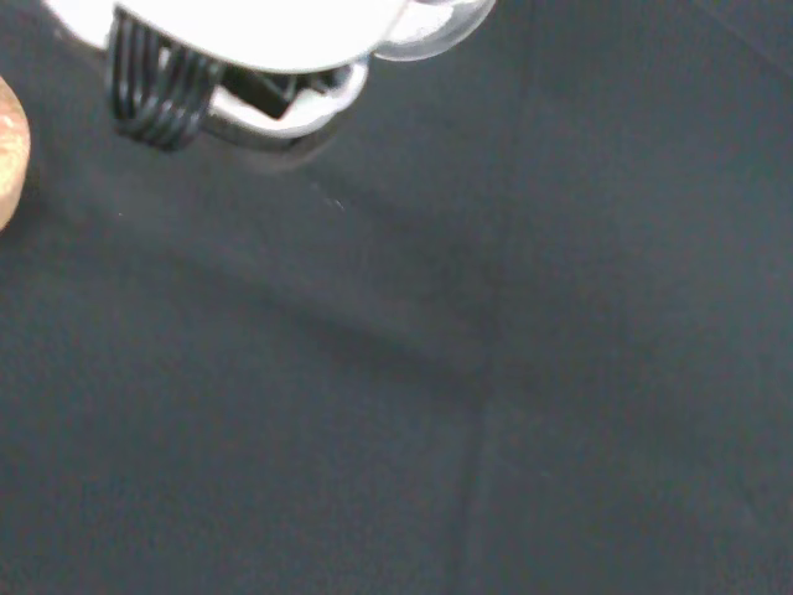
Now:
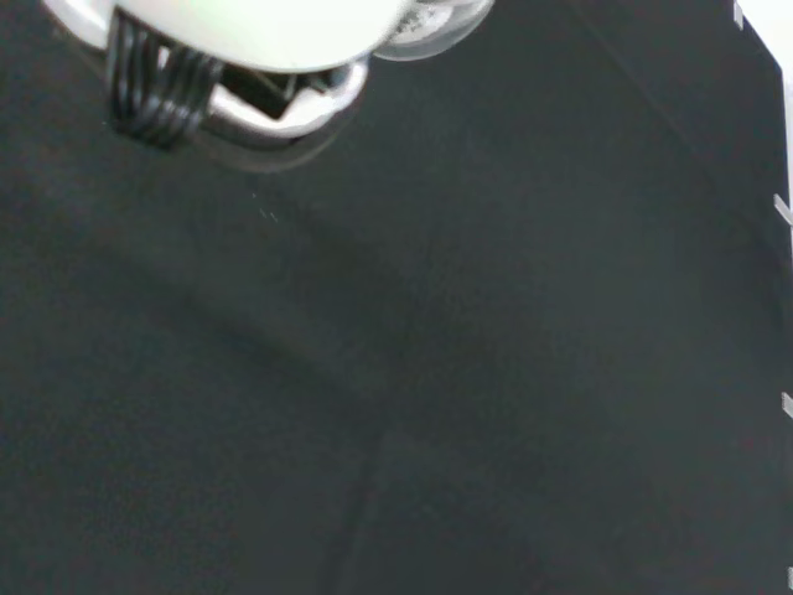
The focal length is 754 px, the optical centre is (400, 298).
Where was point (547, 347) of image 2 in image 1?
[649, 297]
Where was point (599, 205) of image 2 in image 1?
[685, 143]
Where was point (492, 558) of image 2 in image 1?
[623, 521]
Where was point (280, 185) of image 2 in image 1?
[340, 172]
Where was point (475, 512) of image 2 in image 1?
[596, 475]
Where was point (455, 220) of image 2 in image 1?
[527, 180]
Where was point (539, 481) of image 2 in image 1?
[663, 437]
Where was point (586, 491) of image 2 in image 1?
[719, 442]
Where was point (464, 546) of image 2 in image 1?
[589, 510]
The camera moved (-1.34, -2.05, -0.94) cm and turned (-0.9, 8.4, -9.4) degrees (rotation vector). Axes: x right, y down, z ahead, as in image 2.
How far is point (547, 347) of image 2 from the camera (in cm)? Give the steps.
Same point in image 1: (649, 297)
Lens distortion: small
Without the rotation = (649, 297) rotated by (0.9, -8.4, 9.4) degrees = (530, 316)
Disparity in y = 316 − 347 = -31 px
Pixels from centre = 316 − 298 = 18 px
Depth = (focal length × move down − pixels from centre × move ahead) / disparity = (754 × (-2.05) − 18 × (-0.94)) / (-31) = (-1545.7 − (-16.92)) / (-31) = -1528.78 / (-31) = 49.3 cm
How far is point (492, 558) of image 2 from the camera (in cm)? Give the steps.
Same point in image 1: (623, 521)
Lens distortion: small
Without the rotation = (623, 521) rotated by (0.9, -8.4, 9.4) degrees = (470, 526)
Disparity in y = 526 − 558 = -32 px
Pixels from centre = 526 − 298 = 228 px
Depth = (focal length × move down − pixels from centre × move ahead) / disparity = (754 × (-2.05) − 228 × (-0.94)) / (-32) = (-1545.7 − (-214.32)) / (-32) = -1331.38 / (-32) = 41.6 cm
